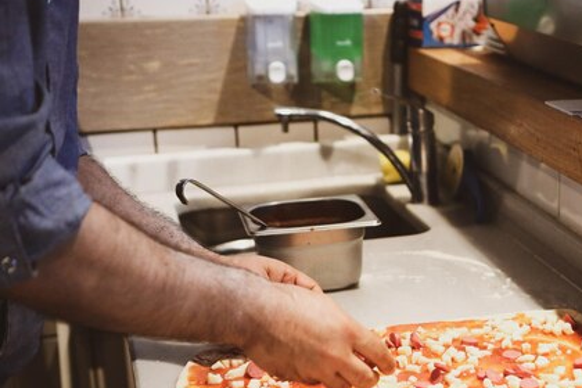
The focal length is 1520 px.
The range from the camera to the wall-mounted dispenser at column 270, row 39 is 3.17 m.
Between the cardboard box and pixel column 115, row 273, the object deeper in the scene is the cardboard box.
Of pixel column 33, row 280 and pixel column 117, row 125, the camera is farther from pixel column 117, row 125.
The vector from the green soap dispenser at column 336, row 39 to the cardboard box at column 446, row 21 has a length of 0.24 m.
The green soap dispenser at column 336, row 39 sits 3.20 m from the camera.
Measured point to point, the wall-mounted dispenser at column 270, row 39 and pixel column 117, row 125 are 0.37 m apart.
Along the camera's viewing axis, pixel column 132, row 94 is 3.15 m out.
